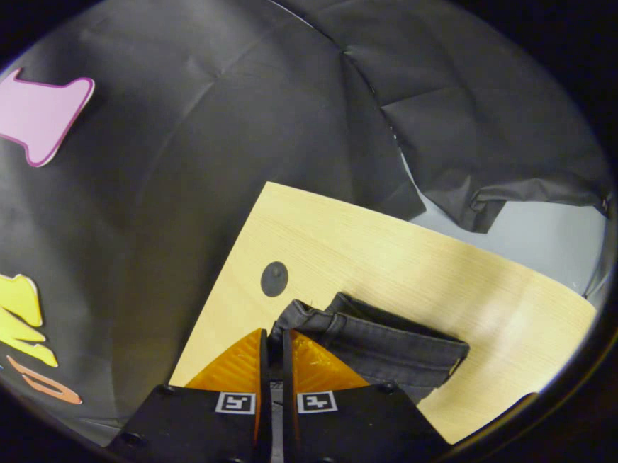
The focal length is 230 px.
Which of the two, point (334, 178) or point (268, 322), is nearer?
point (268, 322)

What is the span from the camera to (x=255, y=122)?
33.7 cm

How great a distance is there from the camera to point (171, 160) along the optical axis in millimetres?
273

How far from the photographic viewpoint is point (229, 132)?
0.319 m

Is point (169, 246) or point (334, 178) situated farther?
point (334, 178)

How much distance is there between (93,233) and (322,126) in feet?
1.458

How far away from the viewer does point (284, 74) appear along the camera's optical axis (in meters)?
0.310

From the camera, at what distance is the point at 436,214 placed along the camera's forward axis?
0.842m

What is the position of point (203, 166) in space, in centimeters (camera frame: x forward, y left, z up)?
(31.5, 16.1, 11.7)

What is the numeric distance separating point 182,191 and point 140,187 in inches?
2.66

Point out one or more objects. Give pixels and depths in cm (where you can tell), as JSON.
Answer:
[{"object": "jeans", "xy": [385, 340], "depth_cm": 14.3}, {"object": "table", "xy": [421, 259], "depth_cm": 19.1}, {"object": "pale floor", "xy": [526, 233]}]

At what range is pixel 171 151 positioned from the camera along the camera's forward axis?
0.269 m

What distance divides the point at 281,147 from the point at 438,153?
51.5cm

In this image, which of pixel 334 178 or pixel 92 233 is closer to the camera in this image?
pixel 92 233

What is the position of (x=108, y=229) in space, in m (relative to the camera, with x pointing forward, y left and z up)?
(0.227, 0.280, 0.006)

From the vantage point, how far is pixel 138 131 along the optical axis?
21.9 cm

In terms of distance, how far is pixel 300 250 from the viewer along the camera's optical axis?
289mm

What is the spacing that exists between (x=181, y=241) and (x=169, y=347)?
0.919 ft
